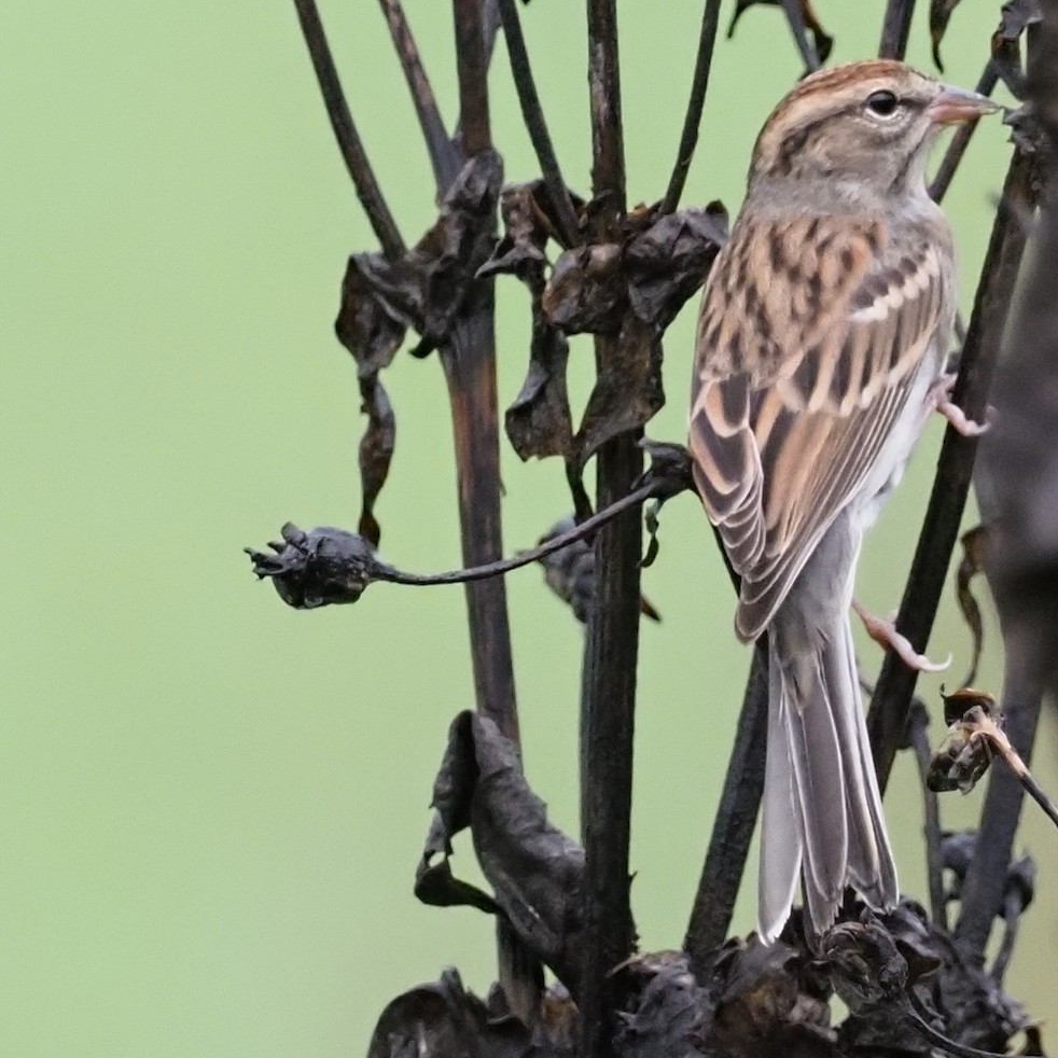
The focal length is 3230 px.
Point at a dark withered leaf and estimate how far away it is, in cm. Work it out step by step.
Location: (412, 307)
Endpoints: (361, 532), (481, 152)
Apparent size = sqrt((481 - 361)^2 + (532 - 152)^2) = 398 px
Real size ≈ 4.9 cm
Distance from the camera = focal length * real size / apparent size = 3230 * 4.9 / 398 = 39.8 cm
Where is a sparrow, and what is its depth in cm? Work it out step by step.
Location: (823, 436)
Endpoints: (765, 941), (843, 68)
Apparent size = sqrt((843 - 765)^2 + (941 - 68)^2) = 876 px
Real size ≈ 13.5 cm
Distance from the camera = focal length * real size / apparent size = 3230 * 13.5 / 876 = 49.8 cm
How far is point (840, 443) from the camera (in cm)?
49.3
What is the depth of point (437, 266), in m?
0.39
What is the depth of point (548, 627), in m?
0.65
